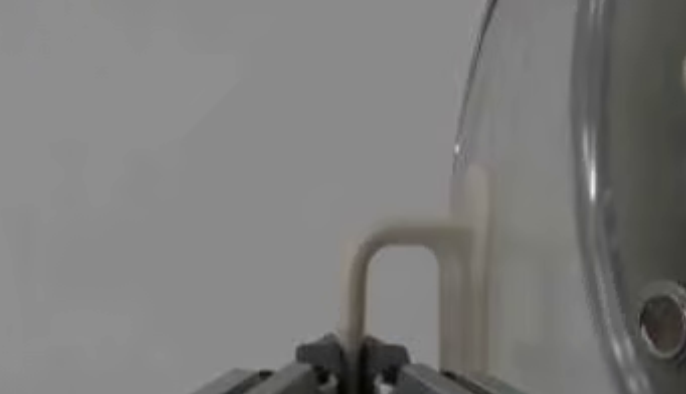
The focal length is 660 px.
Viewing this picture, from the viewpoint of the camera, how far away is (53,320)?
1.641 feet

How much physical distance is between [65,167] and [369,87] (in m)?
0.239

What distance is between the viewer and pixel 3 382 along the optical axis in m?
0.504

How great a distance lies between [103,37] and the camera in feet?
1.607

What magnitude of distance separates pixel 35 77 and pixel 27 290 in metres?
0.165

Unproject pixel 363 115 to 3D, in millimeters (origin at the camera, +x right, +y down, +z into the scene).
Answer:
(14, -59, 481)

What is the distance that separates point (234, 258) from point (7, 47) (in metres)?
0.242

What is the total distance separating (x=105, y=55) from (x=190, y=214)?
0.136 meters

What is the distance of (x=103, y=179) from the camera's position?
49.4 cm

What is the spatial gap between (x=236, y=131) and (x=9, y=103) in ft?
0.604

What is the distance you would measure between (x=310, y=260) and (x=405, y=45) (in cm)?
17.0

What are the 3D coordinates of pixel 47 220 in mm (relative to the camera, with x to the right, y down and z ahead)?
(-229, 18, 499)

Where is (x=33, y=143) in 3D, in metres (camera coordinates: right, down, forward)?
(-0.240, -0.041, 0.499)

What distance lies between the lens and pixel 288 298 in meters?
0.485

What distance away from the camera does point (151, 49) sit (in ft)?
1.586

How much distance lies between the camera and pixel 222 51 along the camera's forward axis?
47.9 cm

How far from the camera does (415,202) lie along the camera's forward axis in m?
0.483

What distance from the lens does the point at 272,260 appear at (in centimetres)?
48.4
